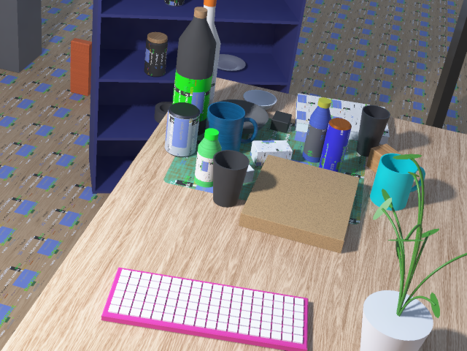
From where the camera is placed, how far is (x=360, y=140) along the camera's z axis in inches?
73.43

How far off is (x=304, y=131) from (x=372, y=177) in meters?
0.234

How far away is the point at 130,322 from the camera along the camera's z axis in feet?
4.255

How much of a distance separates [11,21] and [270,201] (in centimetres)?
250.2

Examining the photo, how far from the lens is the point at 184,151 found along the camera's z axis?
175.7 cm

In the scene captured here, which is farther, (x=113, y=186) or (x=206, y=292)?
(x=113, y=186)

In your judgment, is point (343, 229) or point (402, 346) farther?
point (343, 229)

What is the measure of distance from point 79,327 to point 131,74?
5.503ft

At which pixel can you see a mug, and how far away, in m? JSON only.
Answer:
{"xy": [394, 180], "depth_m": 1.654}

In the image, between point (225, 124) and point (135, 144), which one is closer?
point (225, 124)

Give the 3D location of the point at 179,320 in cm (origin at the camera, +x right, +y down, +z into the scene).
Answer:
(-9.4, 25.0, 130.3)

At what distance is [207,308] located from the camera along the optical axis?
1.338 meters

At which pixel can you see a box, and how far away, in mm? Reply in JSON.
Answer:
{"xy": [300, 203], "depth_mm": 1615}

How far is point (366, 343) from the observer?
126.2 cm

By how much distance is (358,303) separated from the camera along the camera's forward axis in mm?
1424

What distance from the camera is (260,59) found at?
3092 mm

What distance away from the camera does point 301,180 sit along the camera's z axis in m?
1.691

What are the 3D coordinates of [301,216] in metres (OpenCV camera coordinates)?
(0.143, 0.085, 1.577)

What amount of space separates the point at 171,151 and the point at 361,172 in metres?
0.458
